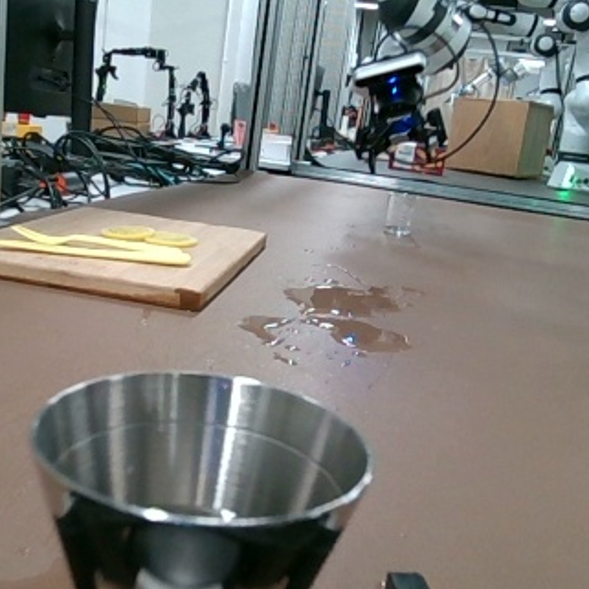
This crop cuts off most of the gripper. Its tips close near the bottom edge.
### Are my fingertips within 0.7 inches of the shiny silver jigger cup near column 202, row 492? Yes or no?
No.

